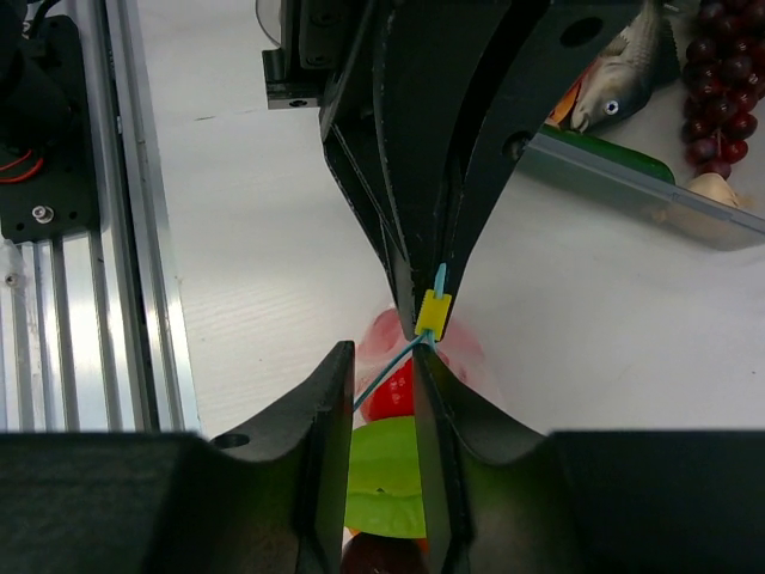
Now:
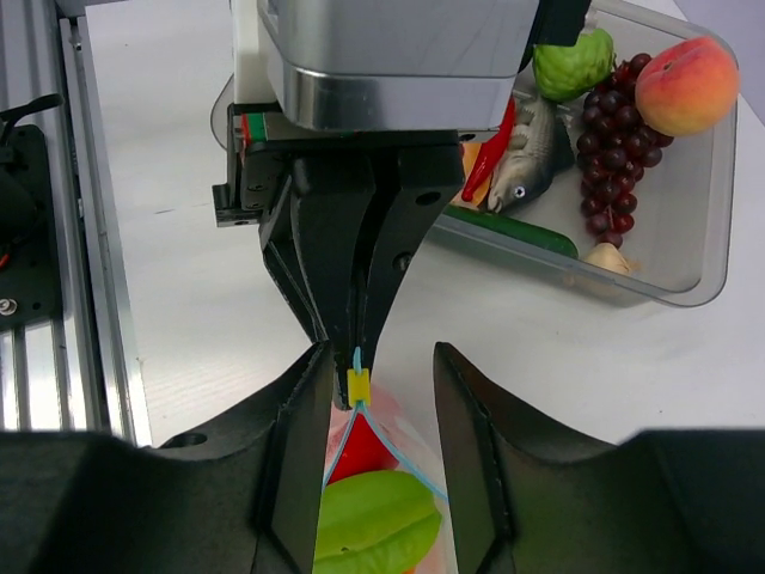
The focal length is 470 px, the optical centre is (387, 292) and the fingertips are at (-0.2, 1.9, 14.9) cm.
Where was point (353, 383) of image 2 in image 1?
[429, 307]
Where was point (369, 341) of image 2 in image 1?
[458, 258]
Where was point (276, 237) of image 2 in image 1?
[343, 116]
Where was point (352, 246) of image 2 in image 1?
[452, 118]
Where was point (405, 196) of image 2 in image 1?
[550, 23]
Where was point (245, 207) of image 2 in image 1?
[306, 64]
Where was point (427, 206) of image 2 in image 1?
[575, 48]
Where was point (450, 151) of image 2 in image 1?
out of view
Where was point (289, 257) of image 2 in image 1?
[359, 146]
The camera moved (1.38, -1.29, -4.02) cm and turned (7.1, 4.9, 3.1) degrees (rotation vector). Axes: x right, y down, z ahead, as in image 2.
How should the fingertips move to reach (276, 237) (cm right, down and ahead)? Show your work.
Same point in image 1: (343, 116)
Lens distortion: small
With the camera's turn undone = (343, 116) rotated by (-7.1, -4.9, -3.1) degrees = (297, 182)
Parallax in y = 182 - 237 = -55 px
Pixels from centre = 182 - 292 = -110 px
Depth = (focal length * move down - pixels from centre * move ahead) / parallax = (470 * (-1.29) - (-110) * (-4.02)) / (-55) = (-606.3 - 442.2) / (-55) = -1048.5 / (-55) = 19.1 cm
Right of the camera = (x - centre x) * depth / focal length = (276 - 387) * 19.1 / 470 = -4.5 cm
Down from the camera = (y - centre y) * depth / focal length = (237 - 292) * 19.1 / 470 = -2.2 cm
From the fingertips = (right, down, depth) - fingertips = (-4.5, -2.2, 19.1) - (-0.2, 1.9, 14.9) = (-4.3, -4.1, 4.2) cm
Would the fingertips close on that exact spot? no
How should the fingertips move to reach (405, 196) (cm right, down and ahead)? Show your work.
Same point in image 1: (550, 23)
Lens distortion: small
With the camera's turn undone = (550, 23) rotated by (-7.1, -4.9, -3.1) degrees = (486, 94)
Parallax in y = 94 - 196 = -102 px
Pixels from centre = 94 - 292 = -198 px
Depth = (focal length * move down - pixels from centre * move ahead) / parallax = (470 * (-1.29) - (-198) * (-4.02)) / (-102) = (-606.3 - 795.96) / (-102) = -1402.26 / (-102) = 13.7 cm
Right of the camera = (x - centre x) * depth / focal length = (405 - 387) * 13.7 / 470 = 0.5 cm
Down from the camera = (y - centre y) * depth / focal length = (196 - 292) * 13.7 / 470 = -2.8 cm
From the fingertips = (right, down, depth) - fingertips = (0.5, -2.8, 13.7) - (-0.2, 1.9, 14.9) = (0.7, -4.7, -1.2) cm
Would the fingertips close on that exact spot? no
